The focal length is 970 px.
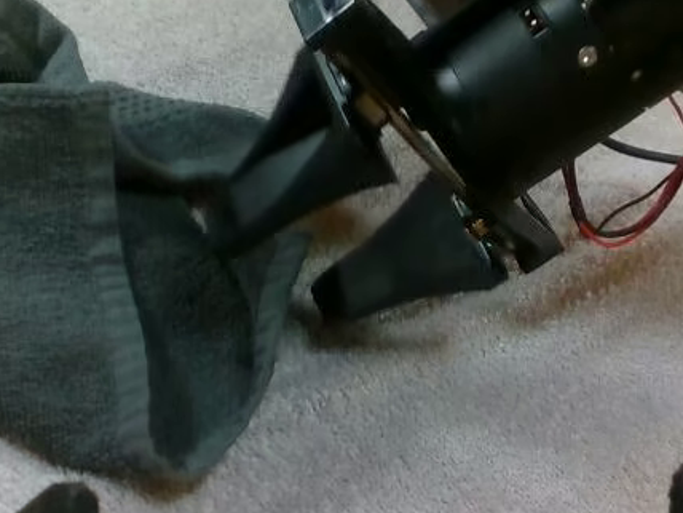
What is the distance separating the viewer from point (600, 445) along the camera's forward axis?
1.304 feet

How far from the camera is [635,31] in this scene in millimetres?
303

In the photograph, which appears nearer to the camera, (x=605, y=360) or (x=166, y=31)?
(x=605, y=360)

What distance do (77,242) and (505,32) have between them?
0.163m

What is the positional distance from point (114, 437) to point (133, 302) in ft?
0.166

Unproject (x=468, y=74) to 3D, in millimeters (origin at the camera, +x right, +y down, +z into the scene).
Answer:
(40, -57, 311)

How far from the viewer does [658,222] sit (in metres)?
0.501

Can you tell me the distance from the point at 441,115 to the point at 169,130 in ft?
0.484

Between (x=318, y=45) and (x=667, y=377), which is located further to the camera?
(x=667, y=377)

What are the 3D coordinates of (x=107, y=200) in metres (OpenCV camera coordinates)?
(-0.082, -0.020, 0.344)

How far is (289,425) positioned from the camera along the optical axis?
364 millimetres

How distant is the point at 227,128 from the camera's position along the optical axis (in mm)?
424

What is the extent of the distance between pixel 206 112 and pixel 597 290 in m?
0.197

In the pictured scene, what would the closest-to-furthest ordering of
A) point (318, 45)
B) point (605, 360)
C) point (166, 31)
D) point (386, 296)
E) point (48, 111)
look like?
point (318, 45)
point (48, 111)
point (386, 296)
point (605, 360)
point (166, 31)

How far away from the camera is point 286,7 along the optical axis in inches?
21.40

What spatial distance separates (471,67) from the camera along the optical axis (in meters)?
0.311

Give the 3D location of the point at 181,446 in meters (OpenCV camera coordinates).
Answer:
(-0.057, 0.067, 0.342)

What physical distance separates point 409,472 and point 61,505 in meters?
0.284

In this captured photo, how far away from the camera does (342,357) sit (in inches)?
15.44

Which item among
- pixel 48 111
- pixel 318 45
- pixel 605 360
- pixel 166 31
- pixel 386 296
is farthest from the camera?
pixel 166 31

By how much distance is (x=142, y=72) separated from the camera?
47.6cm

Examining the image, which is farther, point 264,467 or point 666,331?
point 666,331

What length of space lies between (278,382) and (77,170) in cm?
11.0
